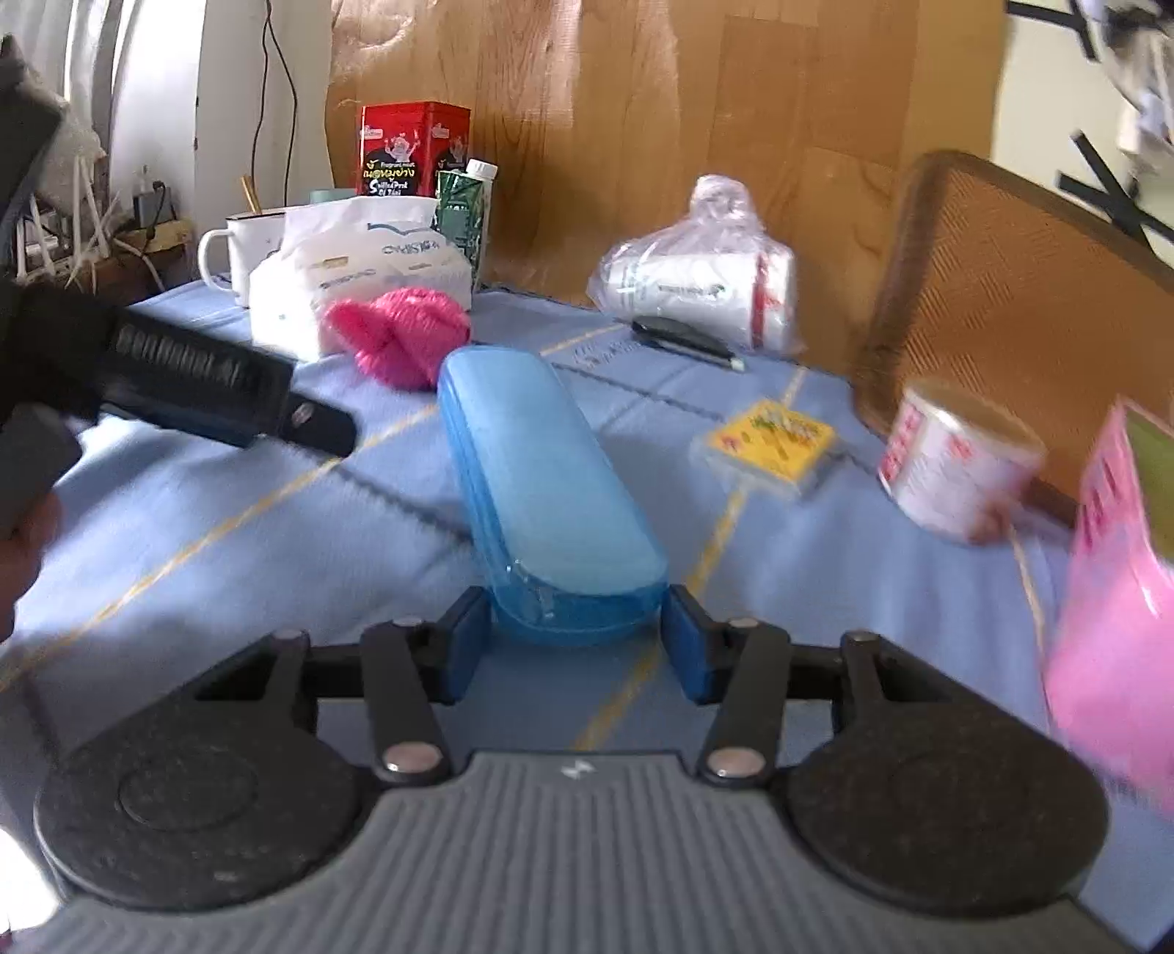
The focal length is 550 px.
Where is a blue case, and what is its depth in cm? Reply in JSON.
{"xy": [577, 571], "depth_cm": 12.6}
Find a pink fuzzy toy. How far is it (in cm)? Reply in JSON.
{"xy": [401, 336], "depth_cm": 25.6}
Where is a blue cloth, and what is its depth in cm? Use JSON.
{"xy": [193, 548], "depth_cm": 16.5}
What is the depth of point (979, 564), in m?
0.200
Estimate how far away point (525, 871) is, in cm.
4.0
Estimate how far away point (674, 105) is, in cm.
42.1
